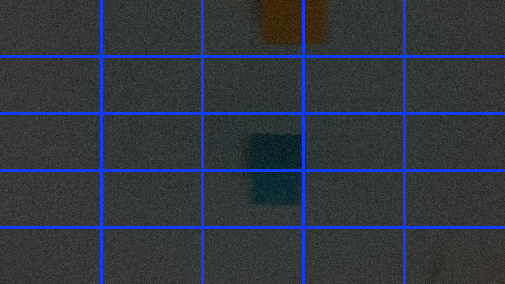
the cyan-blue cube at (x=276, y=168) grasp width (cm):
3.6
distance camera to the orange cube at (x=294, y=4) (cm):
31.9
